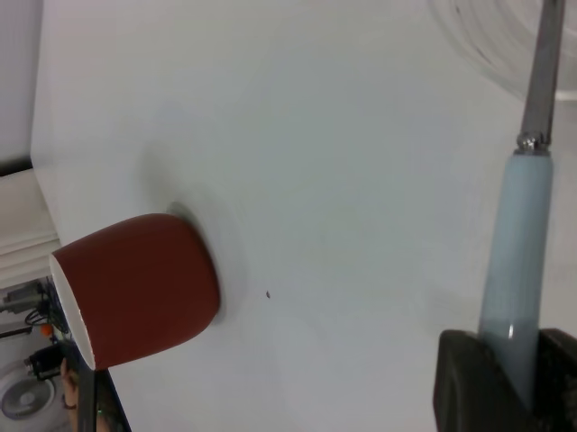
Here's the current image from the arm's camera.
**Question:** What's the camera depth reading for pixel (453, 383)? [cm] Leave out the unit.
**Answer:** 10.0

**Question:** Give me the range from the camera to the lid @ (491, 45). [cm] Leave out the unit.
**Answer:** 14.8

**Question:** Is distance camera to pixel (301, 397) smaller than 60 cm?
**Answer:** yes

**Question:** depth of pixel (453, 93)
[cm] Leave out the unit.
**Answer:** 16.3

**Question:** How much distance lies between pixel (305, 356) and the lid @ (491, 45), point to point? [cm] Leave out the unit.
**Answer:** 19.1

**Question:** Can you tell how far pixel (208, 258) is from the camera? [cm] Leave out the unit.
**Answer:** 35.8

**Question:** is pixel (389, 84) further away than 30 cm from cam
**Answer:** no

